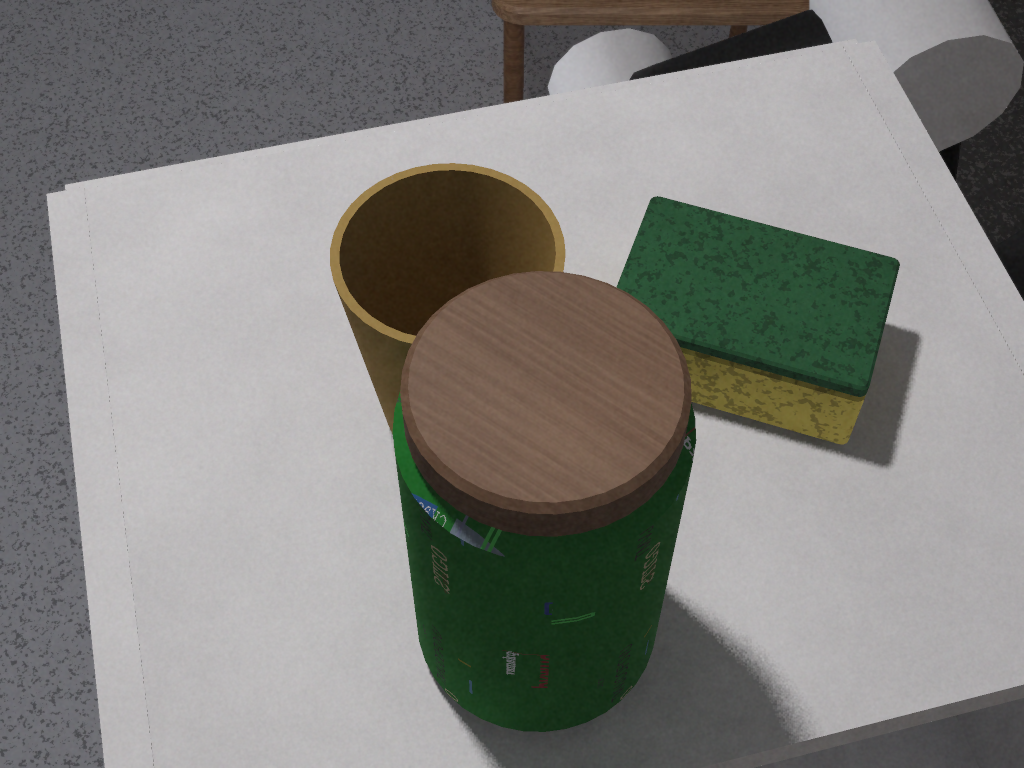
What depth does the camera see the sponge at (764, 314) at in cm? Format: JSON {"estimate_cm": 48.6}
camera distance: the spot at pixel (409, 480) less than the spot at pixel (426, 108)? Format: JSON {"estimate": true}
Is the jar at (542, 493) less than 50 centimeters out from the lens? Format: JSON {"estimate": true}
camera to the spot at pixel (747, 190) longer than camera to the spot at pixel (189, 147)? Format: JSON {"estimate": false}
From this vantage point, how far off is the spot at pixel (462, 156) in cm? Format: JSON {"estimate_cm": 57.6}
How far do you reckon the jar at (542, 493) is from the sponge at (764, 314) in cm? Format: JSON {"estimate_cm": 18.4}
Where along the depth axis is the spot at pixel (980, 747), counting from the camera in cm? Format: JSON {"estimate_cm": 62.4}
